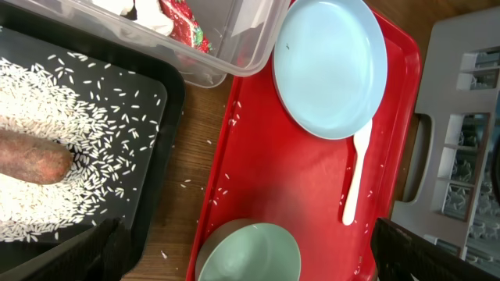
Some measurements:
How far forward is the tray at (282, 170), measured from the fingertips along where the gripper points in millimeters?

About 196 mm.

Could you tell me how far to the left or right the tray at (282, 170) is from the fingers in millimeters?

Right 40 mm.

